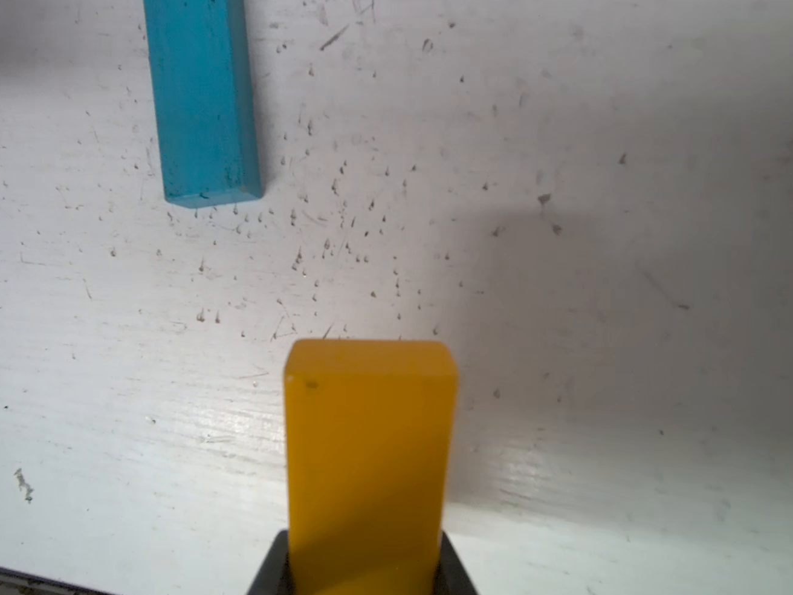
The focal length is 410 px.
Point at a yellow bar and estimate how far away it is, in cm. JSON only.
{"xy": [370, 394], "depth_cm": 6.9}
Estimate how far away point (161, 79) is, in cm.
13.3
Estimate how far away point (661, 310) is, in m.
0.13
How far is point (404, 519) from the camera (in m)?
0.07
